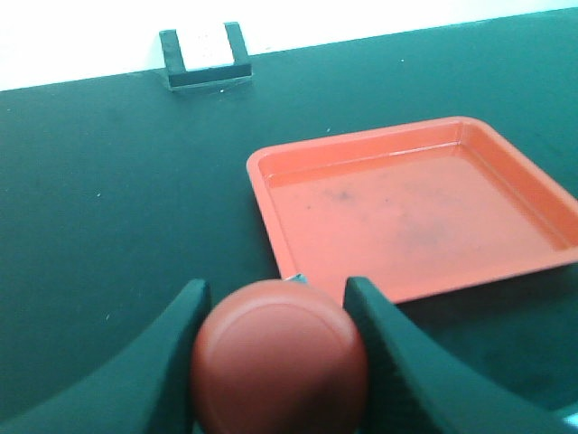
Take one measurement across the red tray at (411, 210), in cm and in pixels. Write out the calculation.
Actual size: about 32.8 cm
Edge pixels: (268, 235), (560, 186)
Size in the image = sqrt((560 - 268)^2 + (235 - 186)^2) = 296 px
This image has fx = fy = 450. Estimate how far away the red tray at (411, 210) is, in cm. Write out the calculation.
Distance = focal length * actual size / size in the image = 450 * 32.8 / 296 = 49.9 cm
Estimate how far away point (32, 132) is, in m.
0.692
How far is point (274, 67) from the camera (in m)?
0.846
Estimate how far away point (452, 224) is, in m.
0.505
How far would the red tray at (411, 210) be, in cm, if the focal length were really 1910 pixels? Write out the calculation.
Distance = focal length * actual size / size in the image = 1910 * 32.8 / 296 = 211.6 cm
